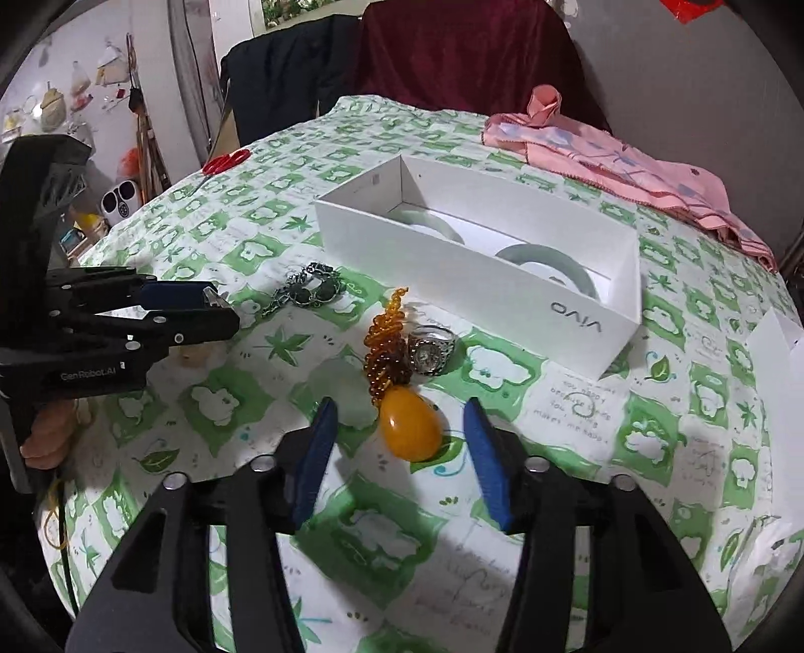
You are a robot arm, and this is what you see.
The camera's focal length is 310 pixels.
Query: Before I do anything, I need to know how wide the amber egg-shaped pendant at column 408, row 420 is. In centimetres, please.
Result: The physical width of the amber egg-shaped pendant at column 408, row 420 comes out to 2.3 cm.
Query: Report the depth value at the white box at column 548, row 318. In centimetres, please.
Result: The depth of the white box at column 548, row 318 is 12.9 cm.
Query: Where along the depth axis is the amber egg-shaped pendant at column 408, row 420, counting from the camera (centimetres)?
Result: The distance between the lens and the amber egg-shaped pendant at column 408, row 420 is 11.3 cm.
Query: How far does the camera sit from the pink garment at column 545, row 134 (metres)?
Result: The distance between the lens and the pink garment at column 545, row 134 is 0.355 m.
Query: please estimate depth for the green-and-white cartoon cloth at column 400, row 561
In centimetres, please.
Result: From the lens, the green-and-white cartoon cloth at column 400, row 561 is about 8.9 cm away.
